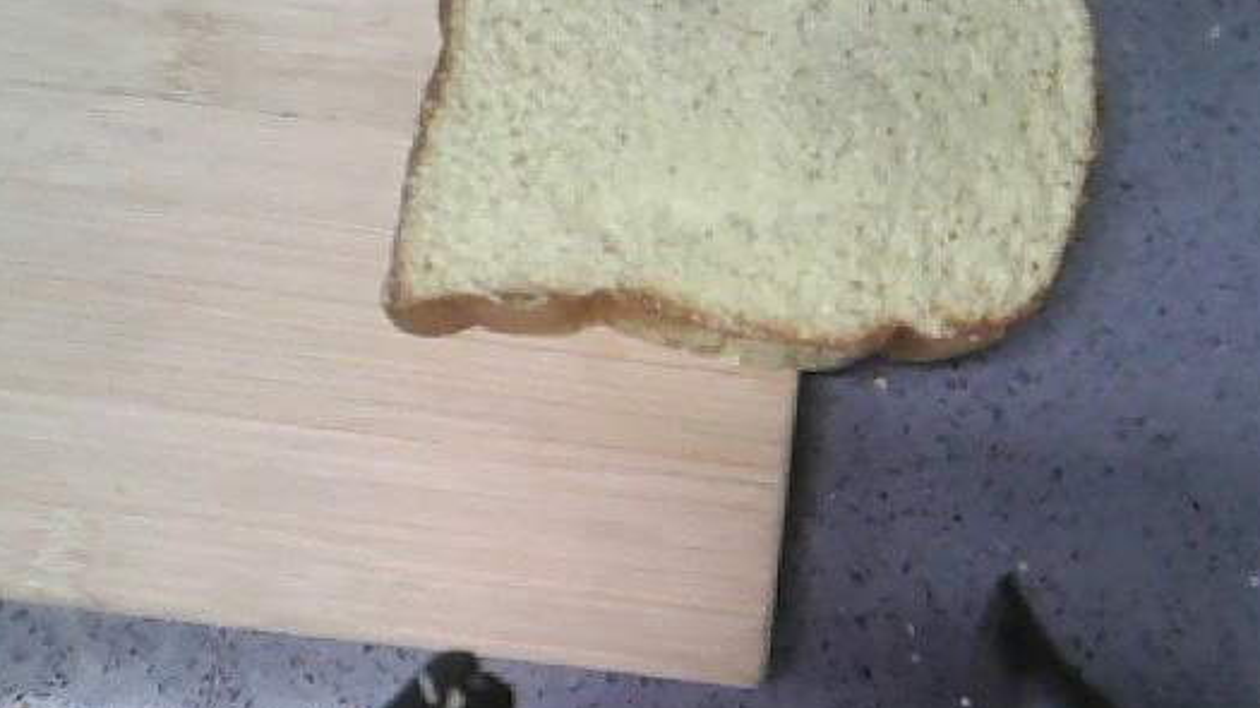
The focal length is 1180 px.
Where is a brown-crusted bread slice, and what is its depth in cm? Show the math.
Location: (759, 109)
Edges: (433, 78), (1093, 138)
Span in pixels = √((1093 - 433)² + (138 - 78)²) = 663 px
Actual span ≈ 13.9 cm
Distance from the camera = focal length · actual span / span in pixels = 1180 · 13.9 / 663 = 24.7 cm
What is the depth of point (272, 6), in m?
0.269
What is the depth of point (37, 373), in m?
0.248
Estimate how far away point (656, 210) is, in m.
0.241
